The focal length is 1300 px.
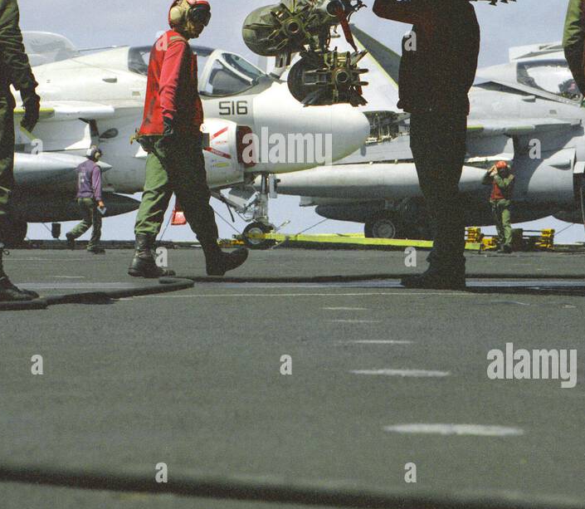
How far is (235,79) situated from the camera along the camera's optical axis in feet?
69.4

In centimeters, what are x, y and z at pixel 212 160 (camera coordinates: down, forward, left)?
(-145, 2018, 124)

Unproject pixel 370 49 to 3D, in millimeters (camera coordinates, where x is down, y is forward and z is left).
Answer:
(-3981, 25197, -1517)

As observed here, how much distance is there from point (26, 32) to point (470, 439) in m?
23.6

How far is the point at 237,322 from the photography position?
5.13m

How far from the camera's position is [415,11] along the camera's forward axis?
771 cm

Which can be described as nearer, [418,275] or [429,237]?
[418,275]

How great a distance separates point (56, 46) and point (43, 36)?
0.55m

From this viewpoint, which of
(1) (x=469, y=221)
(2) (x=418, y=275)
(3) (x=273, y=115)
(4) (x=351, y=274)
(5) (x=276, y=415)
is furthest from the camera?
(1) (x=469, y=221)

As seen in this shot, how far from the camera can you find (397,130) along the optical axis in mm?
25497

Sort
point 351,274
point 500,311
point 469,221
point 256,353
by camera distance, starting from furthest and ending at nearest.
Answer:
point 469,221, point 351,274, point 500,311, point 256,353

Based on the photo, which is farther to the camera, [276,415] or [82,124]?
[82,124]

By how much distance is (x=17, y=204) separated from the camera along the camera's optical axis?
2214 cm

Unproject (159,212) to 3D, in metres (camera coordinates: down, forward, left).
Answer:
(-0.27, 8.24, 0.84)

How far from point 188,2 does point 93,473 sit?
635 cm

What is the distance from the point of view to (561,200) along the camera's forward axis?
23.5m

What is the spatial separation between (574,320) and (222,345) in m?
1.78

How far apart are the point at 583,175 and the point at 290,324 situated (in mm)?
18470

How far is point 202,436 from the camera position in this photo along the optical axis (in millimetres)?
2540

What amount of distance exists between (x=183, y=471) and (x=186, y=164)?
6121mm

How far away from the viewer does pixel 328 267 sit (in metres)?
11.7

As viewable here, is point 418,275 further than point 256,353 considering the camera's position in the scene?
Yes

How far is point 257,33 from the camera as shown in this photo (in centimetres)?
836
